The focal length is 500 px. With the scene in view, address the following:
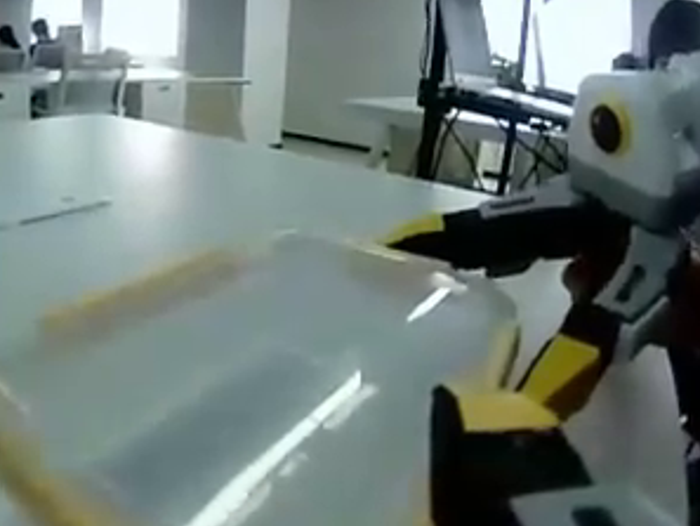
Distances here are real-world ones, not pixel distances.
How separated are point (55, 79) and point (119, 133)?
1877mm

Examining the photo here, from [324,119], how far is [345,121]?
9.28 inches

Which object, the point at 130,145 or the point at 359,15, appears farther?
the point at 359,15

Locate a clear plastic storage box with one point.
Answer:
(239, 421)

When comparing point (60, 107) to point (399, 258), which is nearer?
point (399, 258)

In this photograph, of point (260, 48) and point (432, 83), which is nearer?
point (432, 83)

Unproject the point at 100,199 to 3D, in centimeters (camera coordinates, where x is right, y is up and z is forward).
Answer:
(-28.4, 6.9, 51.3)

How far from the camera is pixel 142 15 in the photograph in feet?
16.083

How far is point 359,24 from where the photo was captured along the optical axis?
4564mm

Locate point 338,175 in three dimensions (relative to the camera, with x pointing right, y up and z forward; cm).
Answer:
(-1.8, 13.6, 77.5)

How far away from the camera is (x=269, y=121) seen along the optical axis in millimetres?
4636

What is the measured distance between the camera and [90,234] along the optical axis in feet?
1.366

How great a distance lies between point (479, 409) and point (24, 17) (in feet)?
21.995

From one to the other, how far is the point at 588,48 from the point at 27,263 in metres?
4.759

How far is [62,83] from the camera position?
218.6 centimetres

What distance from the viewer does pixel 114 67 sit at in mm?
2391

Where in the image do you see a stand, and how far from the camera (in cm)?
(500, 100), 79.7 cm

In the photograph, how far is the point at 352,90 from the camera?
4.803m

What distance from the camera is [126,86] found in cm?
260.9
